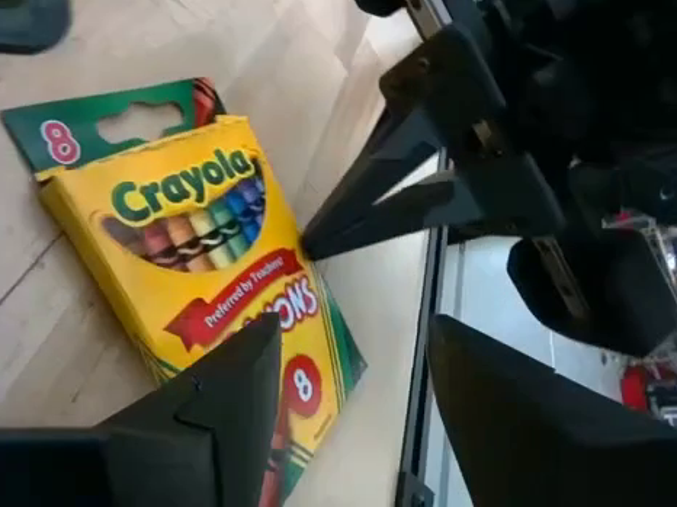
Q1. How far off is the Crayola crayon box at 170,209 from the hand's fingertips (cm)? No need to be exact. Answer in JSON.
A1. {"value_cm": 5}

